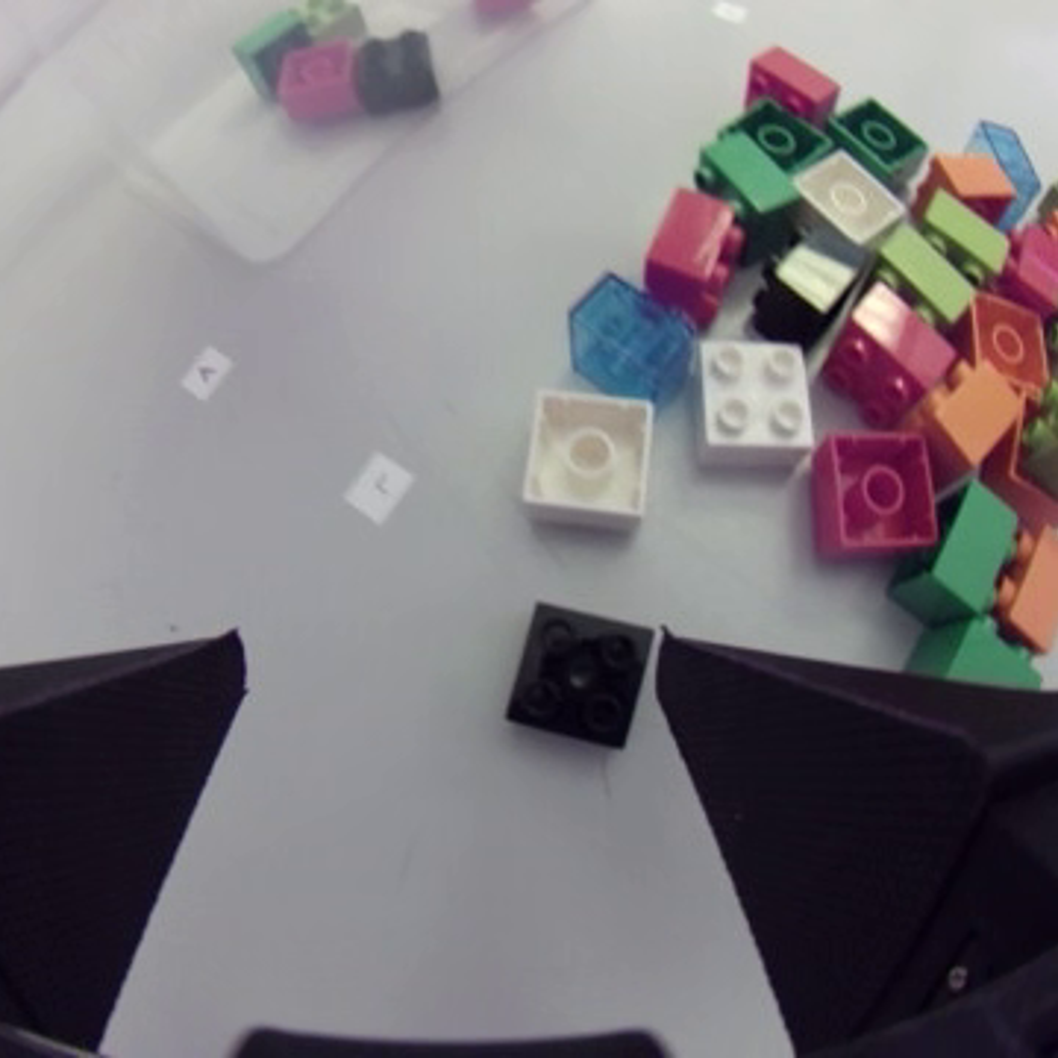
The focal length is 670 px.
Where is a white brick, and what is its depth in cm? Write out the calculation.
Location: (586, 462)
Edges: (580, 523), (595, 394)
Apparent size = sqrt((595 - 580)^2 + (523 - 394)^2) = 130 px
Physical size: about 3.5 cm
Distance from the camera = focal length * physical size / apparent size = 670 * 3.5 / 130 = 18.0 cm
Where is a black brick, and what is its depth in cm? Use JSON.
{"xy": [580, 674], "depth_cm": 16.1}
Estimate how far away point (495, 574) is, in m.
0.19
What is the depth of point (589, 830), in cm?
16.3
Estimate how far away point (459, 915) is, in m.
0.16
